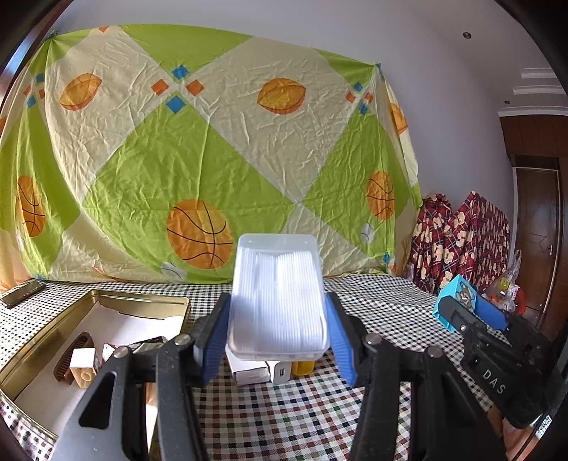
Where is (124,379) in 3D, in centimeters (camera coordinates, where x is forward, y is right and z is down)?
(4.6, -4.9, 4.4)

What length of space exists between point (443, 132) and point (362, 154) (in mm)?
639

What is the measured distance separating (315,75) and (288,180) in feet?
1.18

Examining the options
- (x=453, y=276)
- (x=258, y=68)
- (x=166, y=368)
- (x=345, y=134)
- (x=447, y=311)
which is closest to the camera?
(x=166, y=368)

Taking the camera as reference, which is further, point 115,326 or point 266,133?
point 266,133

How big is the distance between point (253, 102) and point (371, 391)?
1.866 feet

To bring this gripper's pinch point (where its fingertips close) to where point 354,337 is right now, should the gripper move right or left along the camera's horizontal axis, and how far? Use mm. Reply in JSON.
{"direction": "right", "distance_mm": 30}

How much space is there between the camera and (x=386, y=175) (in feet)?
2.05

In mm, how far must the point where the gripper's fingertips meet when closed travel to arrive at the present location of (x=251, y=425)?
140

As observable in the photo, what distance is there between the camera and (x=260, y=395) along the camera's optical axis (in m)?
0.19

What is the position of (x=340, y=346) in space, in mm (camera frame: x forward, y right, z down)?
(81, 26, 43)

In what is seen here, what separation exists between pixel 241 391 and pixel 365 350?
0.19 metres

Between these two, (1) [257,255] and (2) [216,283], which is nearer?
(1) [257,255]

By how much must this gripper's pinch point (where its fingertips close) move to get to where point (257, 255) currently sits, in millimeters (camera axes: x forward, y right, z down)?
(0, -12, -27)

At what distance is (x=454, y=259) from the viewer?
653mm

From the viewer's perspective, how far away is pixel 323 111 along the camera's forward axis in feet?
1.73

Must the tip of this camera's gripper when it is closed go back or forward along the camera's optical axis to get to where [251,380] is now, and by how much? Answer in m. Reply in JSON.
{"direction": "forward", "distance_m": 0.074}

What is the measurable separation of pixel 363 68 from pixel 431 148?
44.9 cm

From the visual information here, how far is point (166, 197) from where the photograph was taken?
419 mm

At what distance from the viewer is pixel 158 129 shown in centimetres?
38.2

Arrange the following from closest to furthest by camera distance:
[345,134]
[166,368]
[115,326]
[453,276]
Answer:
[166,368] < [115,326] < [345,134] < [453,276]

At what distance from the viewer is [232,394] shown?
7.46 inches

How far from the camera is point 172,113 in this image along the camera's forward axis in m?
0.39

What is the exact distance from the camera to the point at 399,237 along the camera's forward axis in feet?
2.33

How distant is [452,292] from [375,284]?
1.406 feet

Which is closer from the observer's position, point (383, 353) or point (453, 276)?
point (383, 353)

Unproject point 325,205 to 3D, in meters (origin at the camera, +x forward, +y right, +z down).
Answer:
(0.565, 0.129, -0.099)
